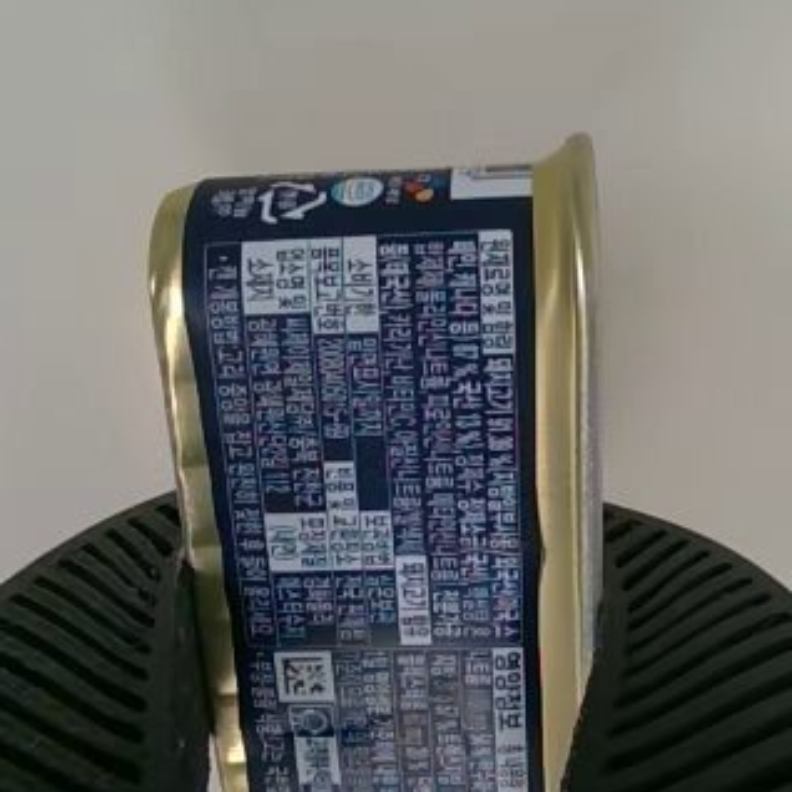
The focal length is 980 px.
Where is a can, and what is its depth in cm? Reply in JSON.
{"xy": [389, 501], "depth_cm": 10.4}
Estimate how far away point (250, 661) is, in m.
0.110
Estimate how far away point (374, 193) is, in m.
0.097
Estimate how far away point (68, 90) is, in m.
0.186
